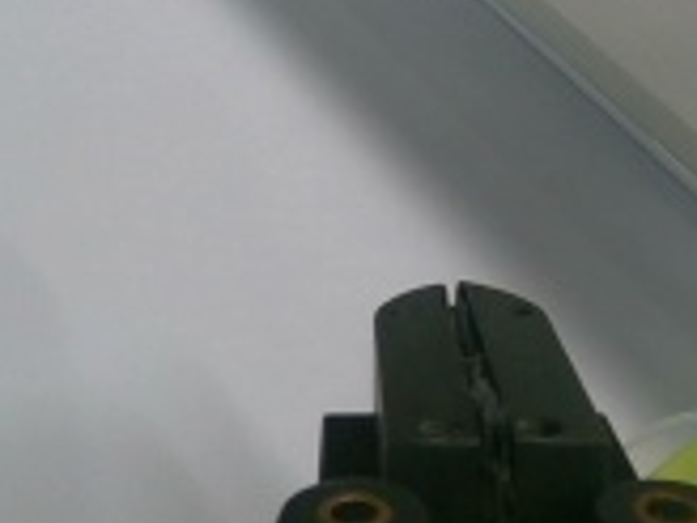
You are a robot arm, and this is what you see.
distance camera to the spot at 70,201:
8 inches
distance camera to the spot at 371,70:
8 inches
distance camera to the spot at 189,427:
7 inches
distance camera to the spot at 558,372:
4 inches
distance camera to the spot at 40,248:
7 inches
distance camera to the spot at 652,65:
8 inches
